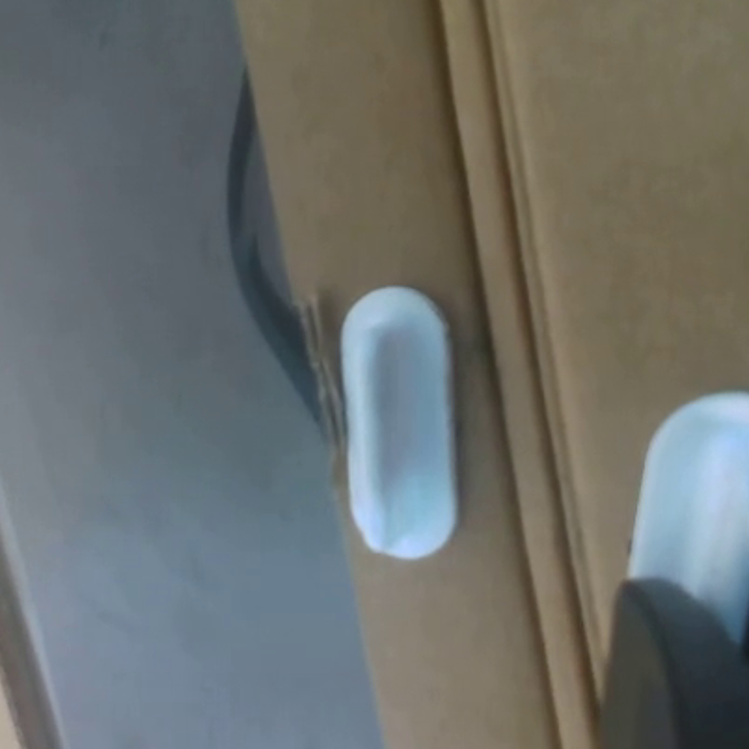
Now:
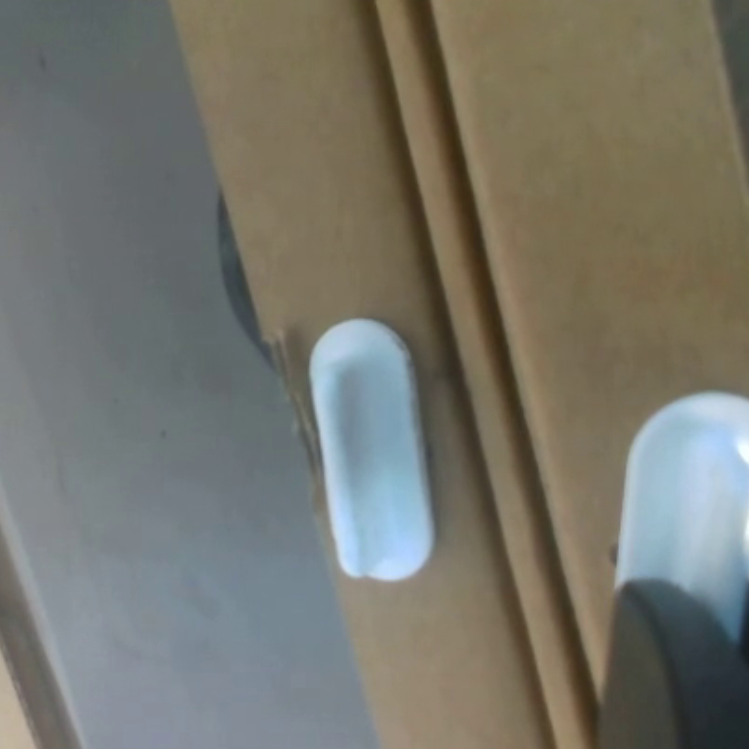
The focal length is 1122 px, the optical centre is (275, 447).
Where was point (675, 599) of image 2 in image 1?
on the gripper
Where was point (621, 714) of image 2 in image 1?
on the gripper
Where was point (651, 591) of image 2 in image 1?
on the gripper
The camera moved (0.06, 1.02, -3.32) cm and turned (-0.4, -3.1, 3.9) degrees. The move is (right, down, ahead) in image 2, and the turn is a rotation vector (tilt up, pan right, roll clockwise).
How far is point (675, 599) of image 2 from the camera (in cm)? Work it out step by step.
Same point in image 1: it moves with the camera, so can't triangulate
Depth ≈ 10.4 cm
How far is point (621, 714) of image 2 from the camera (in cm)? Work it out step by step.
Same point in image 1: it moves with the camera, so can't triangulate
Depth ≈ 10.7 cm
